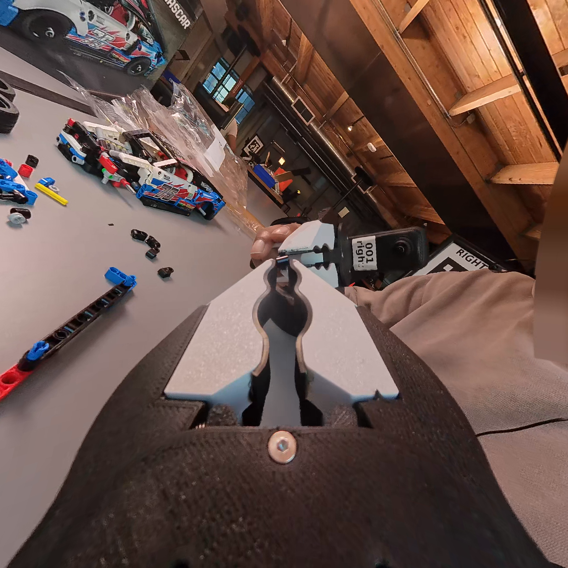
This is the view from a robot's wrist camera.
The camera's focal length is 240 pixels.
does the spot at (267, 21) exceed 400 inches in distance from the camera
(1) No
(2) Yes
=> 1
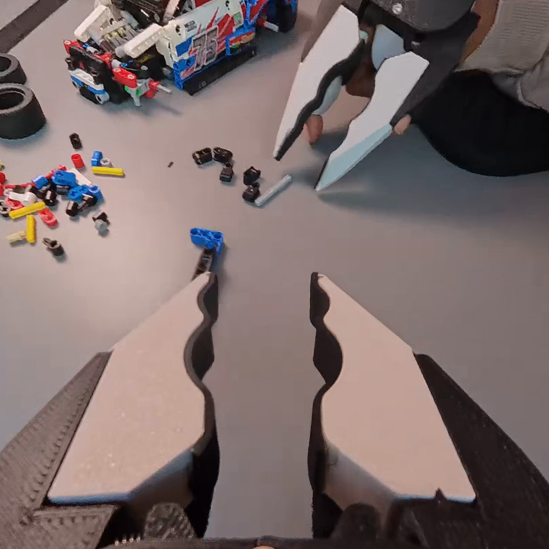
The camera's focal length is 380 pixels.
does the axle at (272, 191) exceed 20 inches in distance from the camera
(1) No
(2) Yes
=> 1
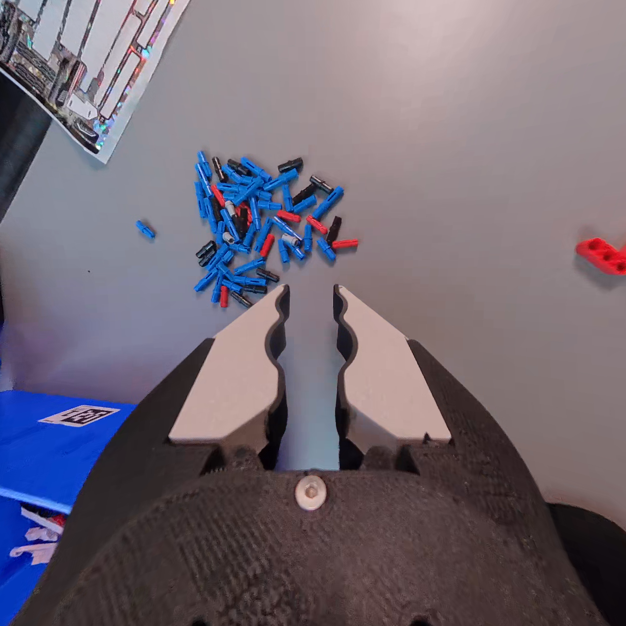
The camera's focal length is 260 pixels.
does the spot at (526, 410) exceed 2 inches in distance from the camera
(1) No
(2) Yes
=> 2
